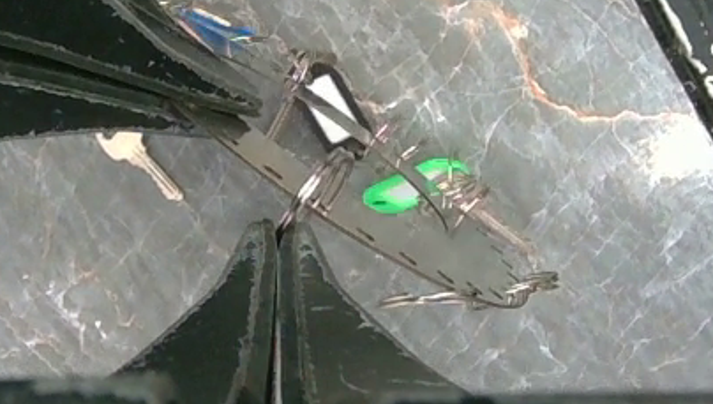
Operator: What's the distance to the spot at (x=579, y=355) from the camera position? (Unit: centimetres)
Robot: 33.5
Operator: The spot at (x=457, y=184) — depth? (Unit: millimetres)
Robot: 326
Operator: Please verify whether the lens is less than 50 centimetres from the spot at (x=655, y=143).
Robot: Yes
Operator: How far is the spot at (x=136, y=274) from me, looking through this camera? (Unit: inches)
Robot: 14.5
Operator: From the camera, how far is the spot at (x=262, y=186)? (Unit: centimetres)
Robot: 34.6
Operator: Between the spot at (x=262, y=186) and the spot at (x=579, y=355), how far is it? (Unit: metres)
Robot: 0.154
